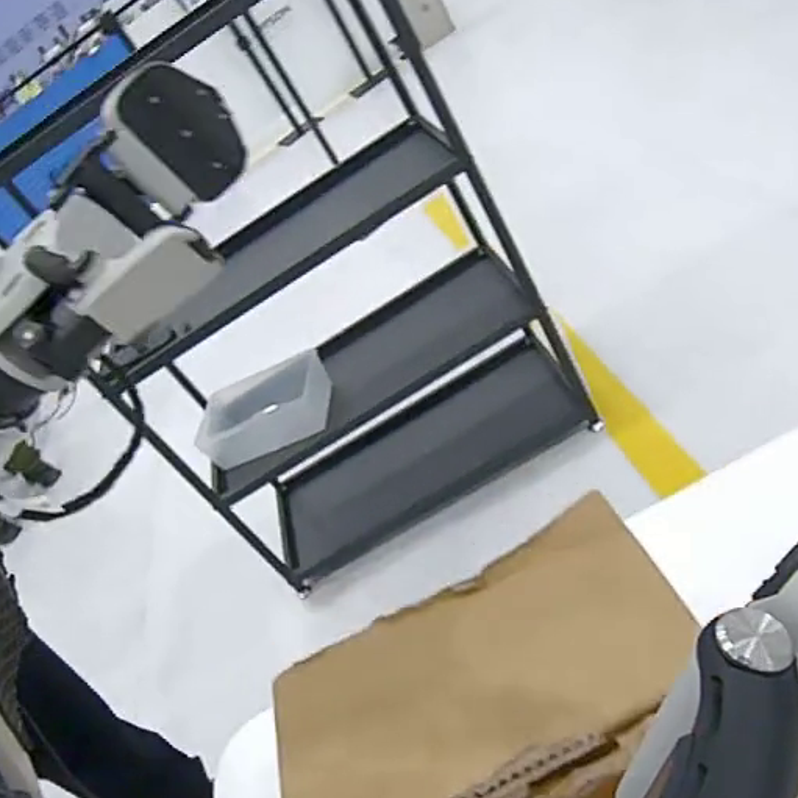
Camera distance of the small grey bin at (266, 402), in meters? 1.649m
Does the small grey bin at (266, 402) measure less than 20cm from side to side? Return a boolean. false
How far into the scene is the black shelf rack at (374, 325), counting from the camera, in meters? 1.699m
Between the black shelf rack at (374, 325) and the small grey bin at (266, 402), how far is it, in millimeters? 293mm
